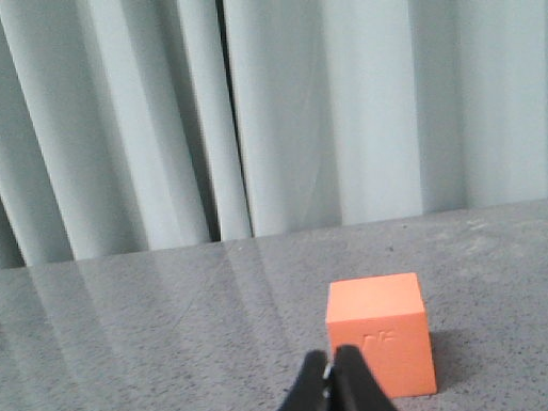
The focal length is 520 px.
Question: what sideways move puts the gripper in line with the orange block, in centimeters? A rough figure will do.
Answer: About 2 centimeters right.

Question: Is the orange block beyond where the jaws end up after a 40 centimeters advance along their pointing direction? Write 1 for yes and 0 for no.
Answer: 0

